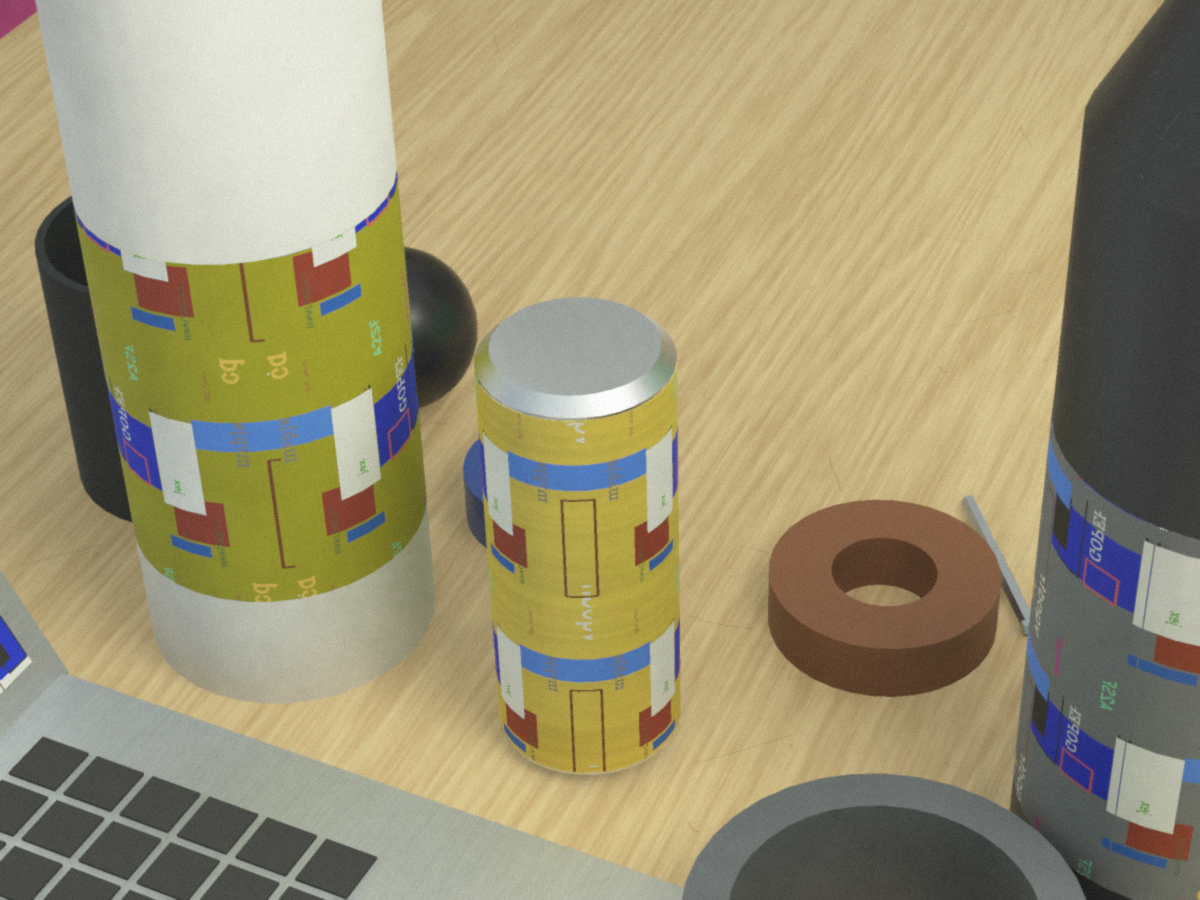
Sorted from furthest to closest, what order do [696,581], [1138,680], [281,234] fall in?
[696,581], [281,234], [1138,680]

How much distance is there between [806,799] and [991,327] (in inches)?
11.69

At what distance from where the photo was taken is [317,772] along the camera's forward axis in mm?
673

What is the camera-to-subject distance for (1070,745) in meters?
0.58

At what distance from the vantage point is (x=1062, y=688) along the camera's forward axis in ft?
1.89

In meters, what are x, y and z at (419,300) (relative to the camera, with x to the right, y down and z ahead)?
(-0.060, -0.049, 0.794)

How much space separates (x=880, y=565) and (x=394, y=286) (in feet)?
0.61

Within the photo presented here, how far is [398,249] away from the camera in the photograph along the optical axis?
661 mm

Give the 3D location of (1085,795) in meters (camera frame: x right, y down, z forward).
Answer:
(0.118, 0.084, 0.583)

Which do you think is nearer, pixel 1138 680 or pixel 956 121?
pixel 1138 680

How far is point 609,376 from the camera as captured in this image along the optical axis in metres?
0.61

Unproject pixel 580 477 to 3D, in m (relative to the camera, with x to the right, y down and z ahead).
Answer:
(-0.005, 0.007, 0.616)

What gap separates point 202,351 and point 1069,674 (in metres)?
0.24

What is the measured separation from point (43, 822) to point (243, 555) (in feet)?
0.30

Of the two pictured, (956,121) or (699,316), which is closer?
(699,316)

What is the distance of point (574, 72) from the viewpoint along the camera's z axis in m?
1.02

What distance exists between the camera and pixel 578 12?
106.5cm

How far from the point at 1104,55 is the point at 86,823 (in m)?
0.57

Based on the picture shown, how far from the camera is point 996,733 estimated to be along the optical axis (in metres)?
0.69

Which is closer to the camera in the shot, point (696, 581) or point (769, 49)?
point (696, 581)

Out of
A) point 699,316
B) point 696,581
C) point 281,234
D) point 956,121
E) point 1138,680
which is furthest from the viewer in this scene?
point 956,121

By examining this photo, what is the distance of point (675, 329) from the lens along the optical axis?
0.86 meters

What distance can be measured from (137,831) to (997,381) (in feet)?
1.13
